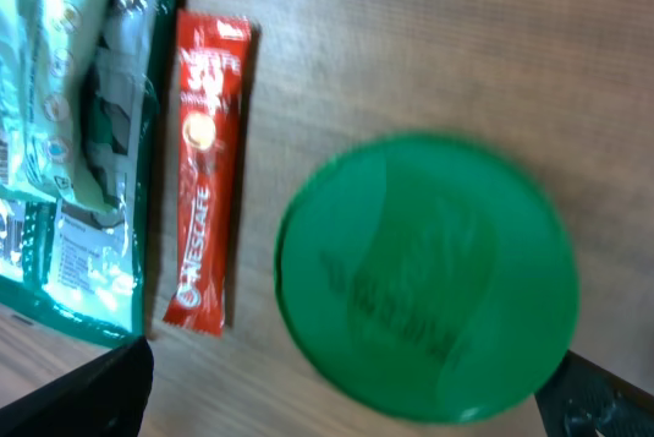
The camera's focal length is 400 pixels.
**Question:** From the camera's view, is the claim 'the packet @ (215, 37) is not right of the green glove package @ (55, 252)' mistaken?
a) no b) yes
**Answer:** b

**Question:** If the packet @ (215, 37) were pushed straight away from the green glove package @ (55, 252), which way would it move from the camera's view, left or right?
a) right b) left
**Answer:** a

**Question:** Sweeping your gaze down the frame from its upper edge, which would you notice first, the packet @ (215, 37) or the green glove package @ (55, 252)?
a) the packet b) the green glove package
**Answer:** a

